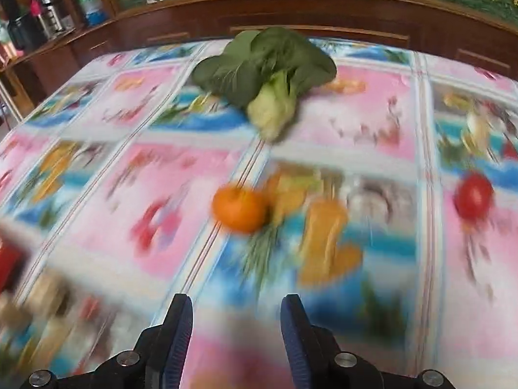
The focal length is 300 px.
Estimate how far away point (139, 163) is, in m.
0.26
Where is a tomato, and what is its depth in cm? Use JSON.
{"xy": [474, 192], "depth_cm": 15.2}
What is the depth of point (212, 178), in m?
0.23
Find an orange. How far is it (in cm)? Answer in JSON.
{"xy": [239, 208], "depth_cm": 17.6}
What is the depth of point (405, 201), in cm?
18.5
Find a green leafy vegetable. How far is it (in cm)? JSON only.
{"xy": [266, 69], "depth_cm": 22.4}
